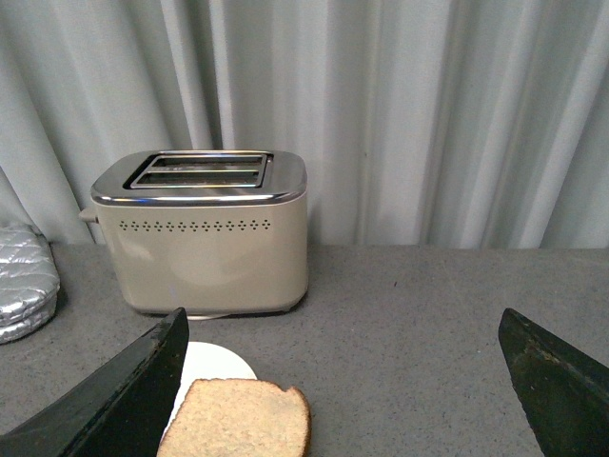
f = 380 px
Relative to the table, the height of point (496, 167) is 6 in.
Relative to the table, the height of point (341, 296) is 0 in.
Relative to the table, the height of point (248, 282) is 3 in.
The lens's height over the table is 14 in.
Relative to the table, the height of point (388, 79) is 11 in.
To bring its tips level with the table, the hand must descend 11 in.
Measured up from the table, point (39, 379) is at 0 in.
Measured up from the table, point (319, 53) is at 12 in.
